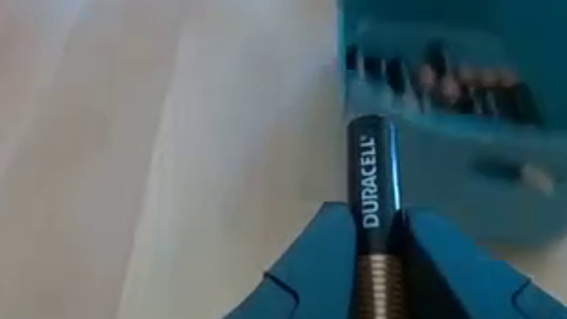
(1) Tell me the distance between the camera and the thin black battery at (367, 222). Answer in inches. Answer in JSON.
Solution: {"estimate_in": 3.7}
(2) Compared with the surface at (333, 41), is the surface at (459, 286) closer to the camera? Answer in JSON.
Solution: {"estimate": true}
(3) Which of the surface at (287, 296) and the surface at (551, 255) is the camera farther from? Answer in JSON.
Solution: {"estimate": "surface at (551, 255)"}
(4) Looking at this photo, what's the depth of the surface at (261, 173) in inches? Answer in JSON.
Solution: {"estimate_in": 8.6}
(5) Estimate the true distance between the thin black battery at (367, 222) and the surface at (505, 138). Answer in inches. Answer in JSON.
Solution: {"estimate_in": 3.1}
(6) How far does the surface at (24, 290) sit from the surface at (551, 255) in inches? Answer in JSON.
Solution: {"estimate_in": 6.7}
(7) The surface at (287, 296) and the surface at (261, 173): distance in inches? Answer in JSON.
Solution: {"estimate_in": 5.9}
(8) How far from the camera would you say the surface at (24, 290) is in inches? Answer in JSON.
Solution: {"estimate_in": 6.9}
